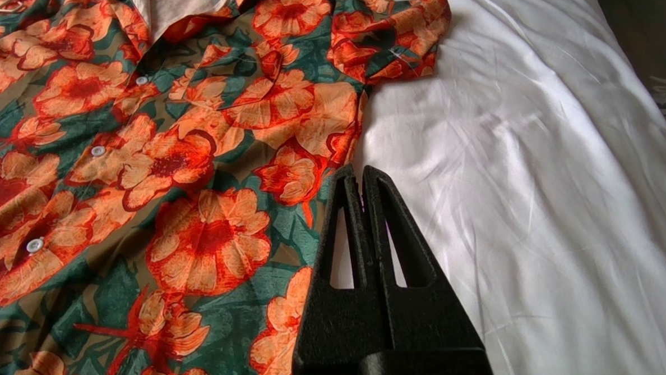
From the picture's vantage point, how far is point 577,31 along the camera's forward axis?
431mm

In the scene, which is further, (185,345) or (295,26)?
(295,26)

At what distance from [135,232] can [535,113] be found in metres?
0.39

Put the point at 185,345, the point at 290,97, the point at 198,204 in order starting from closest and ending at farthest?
1. the point at 185,345
2. the point at 198,204
3. the point at 290,97

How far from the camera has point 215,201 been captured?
0.32 metres

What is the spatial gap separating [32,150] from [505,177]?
455mm

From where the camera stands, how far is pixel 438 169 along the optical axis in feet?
1.10

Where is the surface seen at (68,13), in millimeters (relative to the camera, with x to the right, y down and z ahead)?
(-357, -234, 488)

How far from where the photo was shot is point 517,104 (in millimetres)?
370

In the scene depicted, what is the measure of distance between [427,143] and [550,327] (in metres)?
0.18

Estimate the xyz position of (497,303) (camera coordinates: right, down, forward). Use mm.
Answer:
(121, 85, 264)

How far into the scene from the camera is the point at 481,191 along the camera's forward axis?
0.32 m

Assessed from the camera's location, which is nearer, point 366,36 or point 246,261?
point 246,261

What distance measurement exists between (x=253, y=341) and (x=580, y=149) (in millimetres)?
331

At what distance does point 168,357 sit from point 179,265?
0.07 meters

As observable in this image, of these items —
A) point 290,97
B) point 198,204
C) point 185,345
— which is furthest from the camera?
point 290,97

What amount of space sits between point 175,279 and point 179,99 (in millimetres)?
207

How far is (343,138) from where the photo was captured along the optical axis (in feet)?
1.17

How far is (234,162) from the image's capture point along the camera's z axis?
336mm

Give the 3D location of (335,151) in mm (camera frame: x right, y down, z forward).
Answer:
(2, -34, 349)

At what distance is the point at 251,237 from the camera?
0.993 ft

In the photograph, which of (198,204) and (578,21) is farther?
(578,21)

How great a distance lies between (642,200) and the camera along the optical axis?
30.8 centimetres
